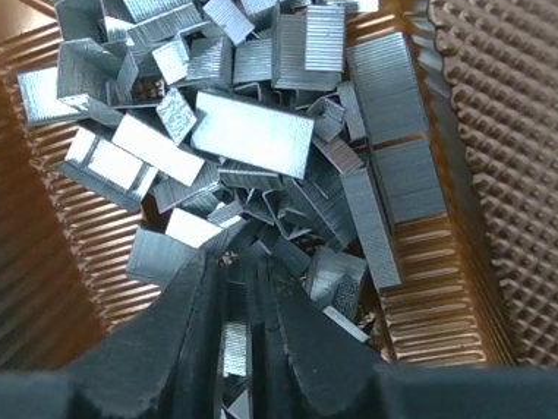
Would you say the staples at (x=257, y=134) sits under 30 centimetres away from the camera? Return a boolean. true
Compute the depth of the spot at (x=66, y=72) in camera coordinates. Answer in centimeters. 13.3 centimetres.
Compare the spot at (x=79, y=328) with the spot at (x=434, y=380): which one is closer to the camera? The spot at (x=434, y=380) sits closer.
What's the depth of the spot at (x=419, y=418) in this frame, in centimeters? It's about 3.3 centimetres away.
What is the depth value of the spot at (x=43, y=371), in centimeters? 13.7 centimetres from the camera.
At what distance from the camera does the spot at (x=57, y=364) appear, in centimeters? Maybe 14.2 centimetres.
Depth to the spot at (x=418, y=248), please. Answer in centimeters. Close to 14.3 centimetres.
